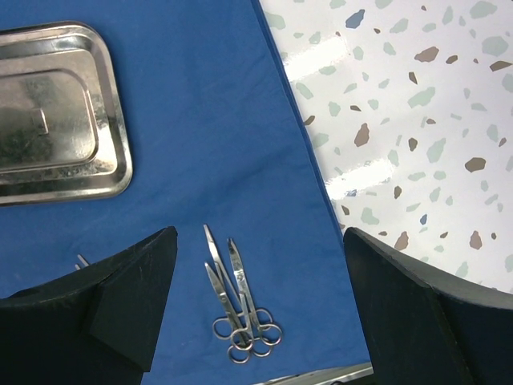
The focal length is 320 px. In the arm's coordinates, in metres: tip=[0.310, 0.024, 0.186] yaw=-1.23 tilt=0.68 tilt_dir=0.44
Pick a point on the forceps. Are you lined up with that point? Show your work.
Forceps: pixel (236, 297)
Going straight down, the gripper lands at: (276, 182)
Offset right in the picture ≈ -0.042 m
Offset up in the picture ≈ -0.131 m
Picture right, in the arm's axes = (cos(yaw), sin(yaw)) = (cos(-1.23), sin(-1.23)) = (0.334, -0.942)
Picture up, in the arm's axes = (-sin(yaw), cos(yaw)) = (0.942, 0.334)
Move = offset right * picture right + offset up * picture up = -0.042 * (0.334, -0.942) + (-0.131) * (0.942, 0.334) = (-0.137, -0.004) m
Goal = tip + move = (0.310, 0.024) + (-0.137, -0.004) = (0.173, 0.020) m
Length of the move = sqrt((-0.137)^2 + (-0.004)^2) = 0.137 m
Lined up (within 0.02 m)? 0.137 >= 0.02, so no
